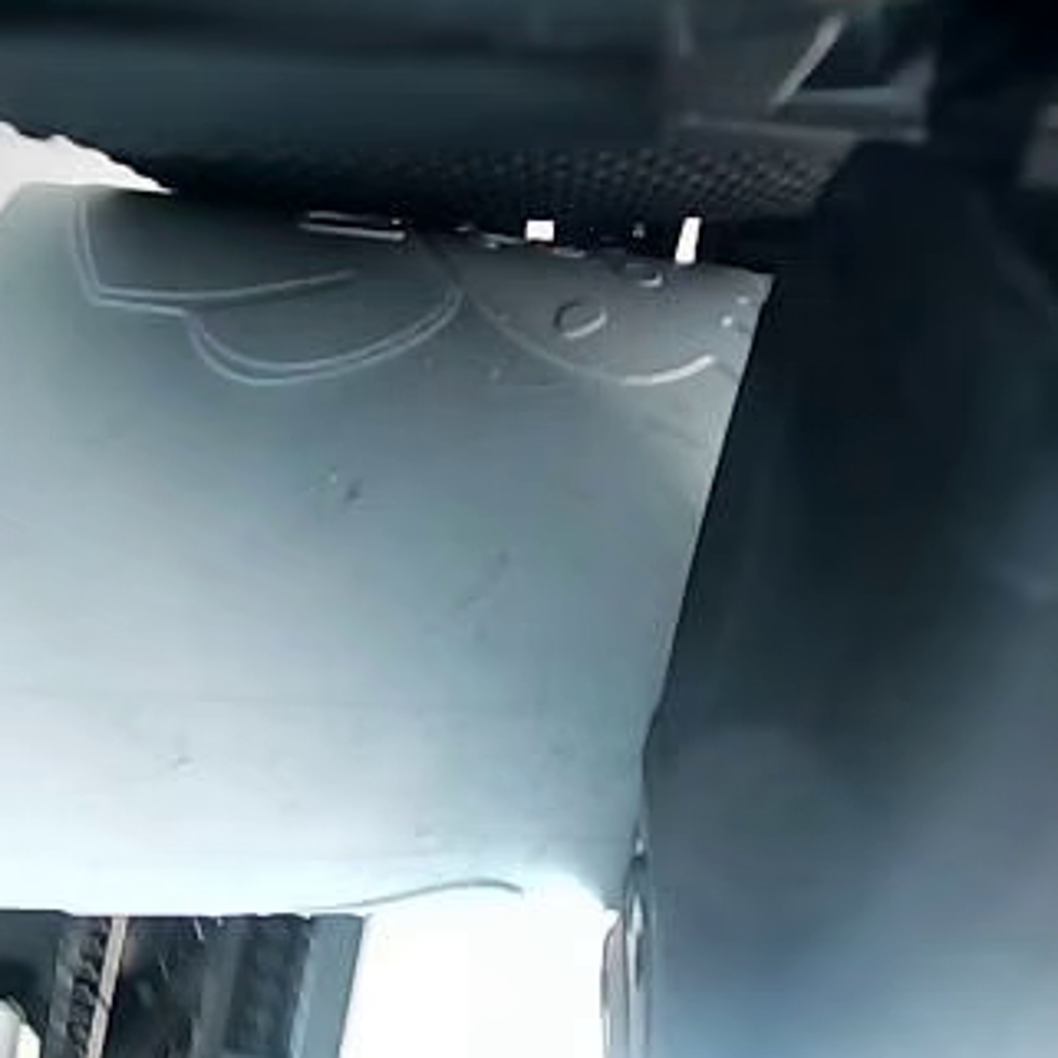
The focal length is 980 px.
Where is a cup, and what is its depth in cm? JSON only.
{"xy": [308, 568], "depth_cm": 7.7}
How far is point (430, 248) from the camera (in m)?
0.089
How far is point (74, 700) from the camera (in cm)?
7.6
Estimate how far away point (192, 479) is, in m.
0.078
